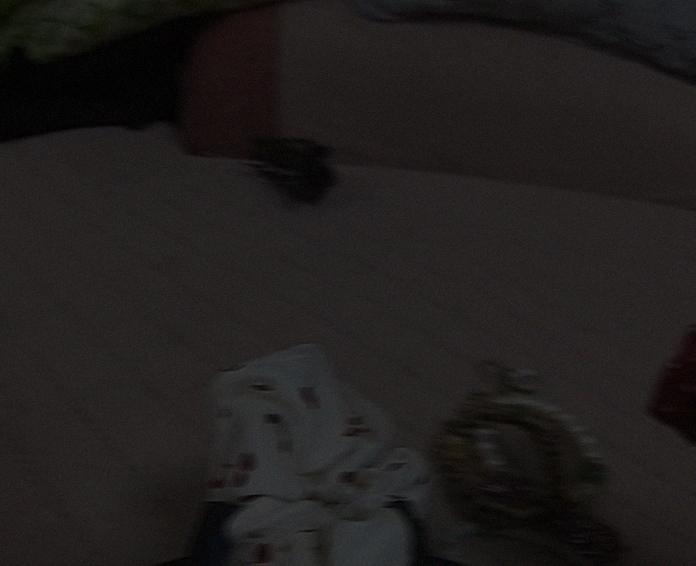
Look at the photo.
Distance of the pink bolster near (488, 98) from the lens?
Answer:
22.8 in
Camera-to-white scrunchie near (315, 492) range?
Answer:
4.2 in
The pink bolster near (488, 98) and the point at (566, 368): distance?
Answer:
15.3 in
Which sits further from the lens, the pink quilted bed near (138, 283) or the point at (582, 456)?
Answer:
the pink quilted bed near (138, 283)
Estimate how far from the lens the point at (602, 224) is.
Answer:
20.2 in
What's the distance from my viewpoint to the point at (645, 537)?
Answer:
7.7 in
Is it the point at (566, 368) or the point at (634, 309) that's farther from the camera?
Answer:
the point at (634, 309)
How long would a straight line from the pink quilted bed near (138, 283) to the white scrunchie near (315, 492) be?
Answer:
9.4 in
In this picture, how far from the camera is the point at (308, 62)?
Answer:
21.3 in
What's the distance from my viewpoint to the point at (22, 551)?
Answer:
5.9 in
